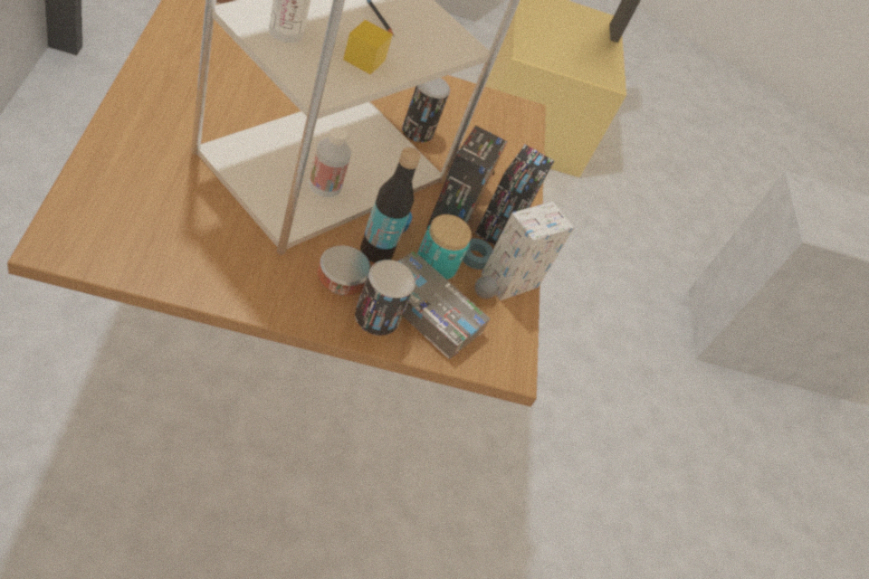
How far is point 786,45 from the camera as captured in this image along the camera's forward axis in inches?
150.80

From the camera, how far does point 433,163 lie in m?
1.691

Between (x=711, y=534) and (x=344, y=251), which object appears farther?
(x=711, y=534)

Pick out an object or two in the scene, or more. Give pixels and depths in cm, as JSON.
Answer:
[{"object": "jar", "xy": [445, 244], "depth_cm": 143.4}]

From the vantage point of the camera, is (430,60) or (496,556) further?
(496,556)

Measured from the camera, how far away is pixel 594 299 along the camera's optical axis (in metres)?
2.793

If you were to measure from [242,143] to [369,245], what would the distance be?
31.6 centimetres

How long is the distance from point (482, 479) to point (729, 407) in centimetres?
89.1

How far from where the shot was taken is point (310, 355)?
7.712ft

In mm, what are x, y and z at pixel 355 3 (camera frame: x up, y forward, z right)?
(470, 1421, -130)

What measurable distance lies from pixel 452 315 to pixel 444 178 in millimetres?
350

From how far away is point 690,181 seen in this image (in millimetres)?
3342

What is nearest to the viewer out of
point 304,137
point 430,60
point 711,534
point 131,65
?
point 304,137

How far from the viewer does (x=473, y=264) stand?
1538 millimetres

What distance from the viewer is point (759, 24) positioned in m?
3.841

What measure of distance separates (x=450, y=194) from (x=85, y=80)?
176.7 centimetres

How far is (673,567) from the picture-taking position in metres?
2.262

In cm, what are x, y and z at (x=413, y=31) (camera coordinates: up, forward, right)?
(42.3, 141.9, -3.5)
